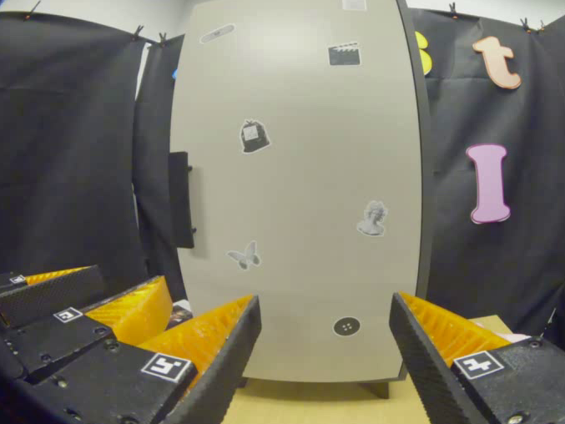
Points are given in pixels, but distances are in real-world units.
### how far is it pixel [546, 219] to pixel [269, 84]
41.3 in

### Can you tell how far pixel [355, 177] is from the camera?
13.5 in

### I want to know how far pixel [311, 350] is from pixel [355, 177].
12.6 in

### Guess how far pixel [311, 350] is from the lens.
15.1 in

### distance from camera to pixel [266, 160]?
14.2 in

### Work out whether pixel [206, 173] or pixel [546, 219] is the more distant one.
Pixel [546, 219]

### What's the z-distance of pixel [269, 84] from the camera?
13.6 in

